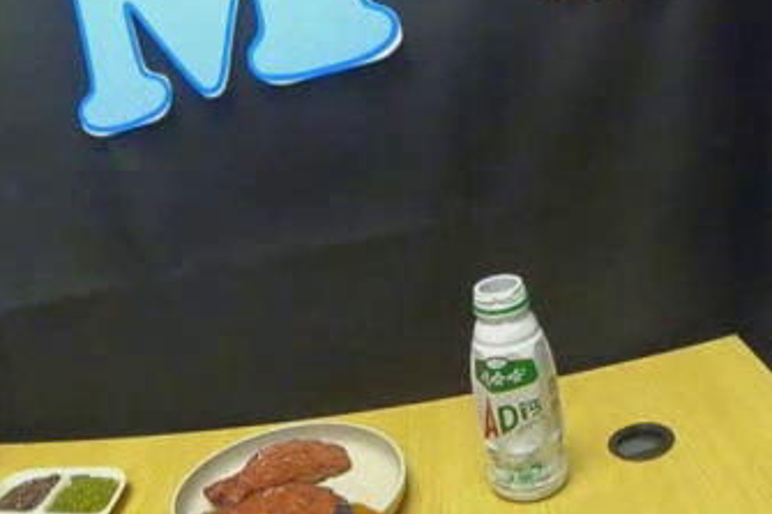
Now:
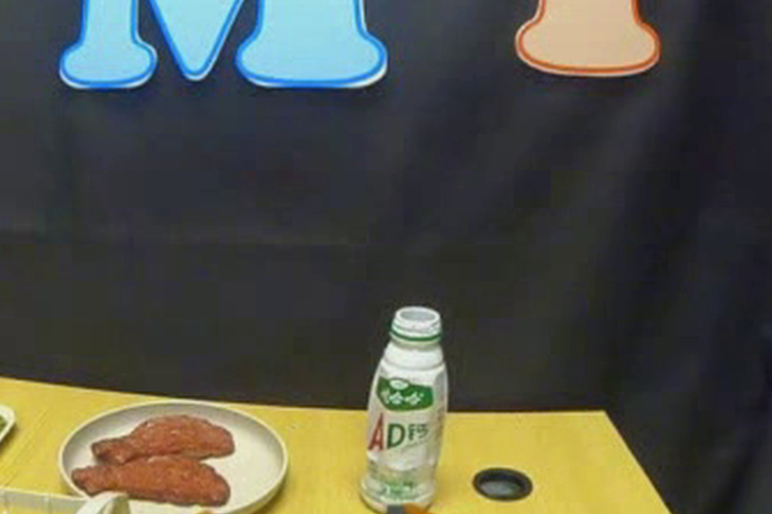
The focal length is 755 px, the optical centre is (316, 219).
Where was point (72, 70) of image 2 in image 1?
[92, 119]
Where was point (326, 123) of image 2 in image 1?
[358, 106]
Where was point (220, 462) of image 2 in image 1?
[337, 481]
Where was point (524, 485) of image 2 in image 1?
[664, 437]
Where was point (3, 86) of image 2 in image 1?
[31, 152]
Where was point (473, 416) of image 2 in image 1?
[595, 374]
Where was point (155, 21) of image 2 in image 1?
[159, 49]
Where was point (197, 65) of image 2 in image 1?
[212, 81]
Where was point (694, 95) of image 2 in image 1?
out of view
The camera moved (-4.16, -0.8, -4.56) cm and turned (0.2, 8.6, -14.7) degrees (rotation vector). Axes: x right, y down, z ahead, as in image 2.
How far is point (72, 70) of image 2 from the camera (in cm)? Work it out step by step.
Match in image 1: (92, 119)
Lens distortion: too large to triangulate
Estimated depth: about 73.6 cm
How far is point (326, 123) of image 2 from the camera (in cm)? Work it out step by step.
Match in image 1: (358, 106)
Lens distortion: too large to triangulate
Estimated depth: about 72.6 cm
